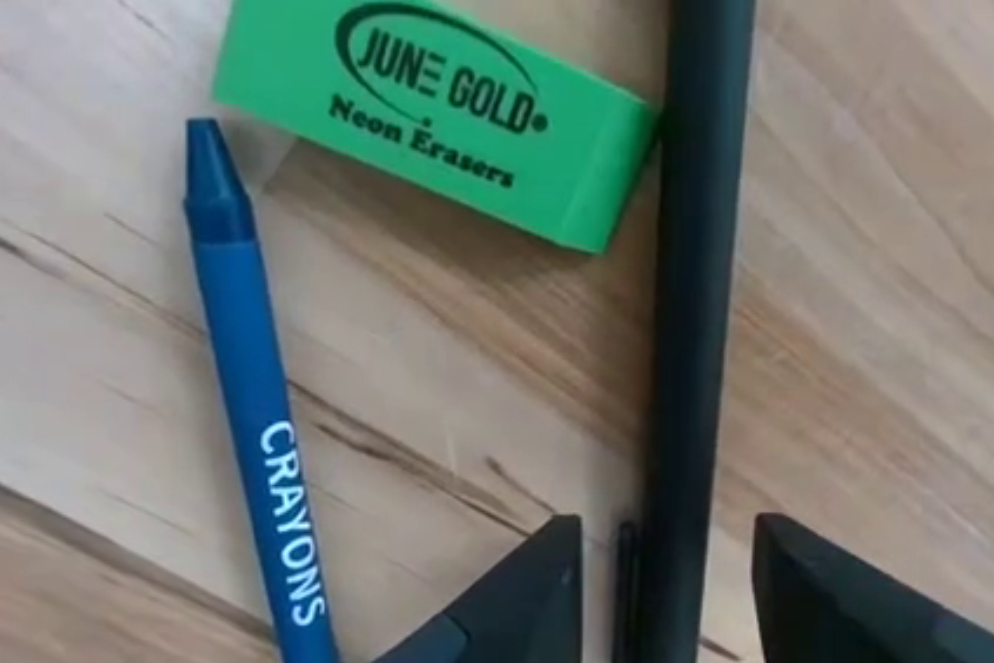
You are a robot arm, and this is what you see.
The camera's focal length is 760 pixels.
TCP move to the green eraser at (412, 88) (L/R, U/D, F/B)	3cm left, then 6cm up, then 0cm back
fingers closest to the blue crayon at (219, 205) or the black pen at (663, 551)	the black pen
